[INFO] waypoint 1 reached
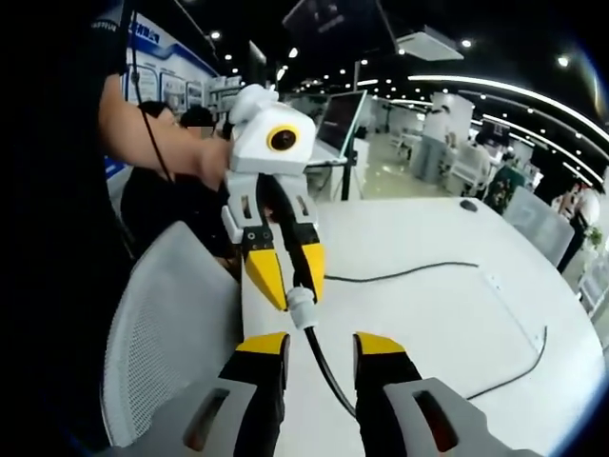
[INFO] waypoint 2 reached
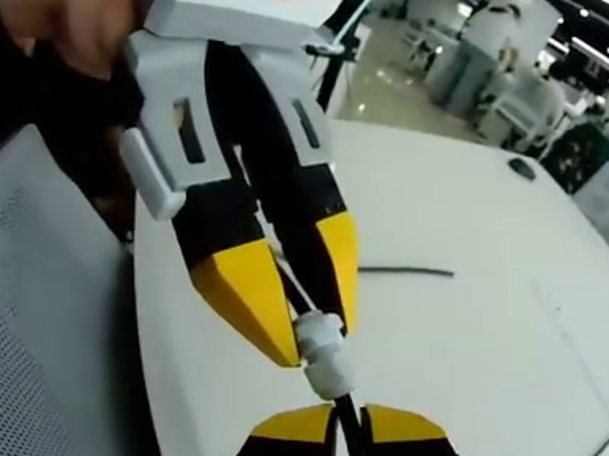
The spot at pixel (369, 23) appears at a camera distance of 457.7cm.
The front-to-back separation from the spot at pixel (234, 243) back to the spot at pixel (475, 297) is 30.7cm.
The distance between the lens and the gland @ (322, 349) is 11.3cm.
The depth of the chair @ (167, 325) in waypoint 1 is 20.0cm.
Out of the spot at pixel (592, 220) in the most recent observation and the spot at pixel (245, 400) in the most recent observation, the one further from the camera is the spot at pixel (592, 220) in the most recent observation.
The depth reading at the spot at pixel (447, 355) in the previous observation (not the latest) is 24.4cm.
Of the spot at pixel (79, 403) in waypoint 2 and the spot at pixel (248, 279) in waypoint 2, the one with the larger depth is the spot at pixel (79, 403) in waypoint 2.
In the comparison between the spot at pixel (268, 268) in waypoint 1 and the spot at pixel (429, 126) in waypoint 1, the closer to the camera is the spot at pixel (268, 268) in waypoint 1.
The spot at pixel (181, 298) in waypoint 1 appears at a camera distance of 24.8cm.
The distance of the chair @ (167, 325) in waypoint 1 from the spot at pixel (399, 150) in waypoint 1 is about 480.0cm.
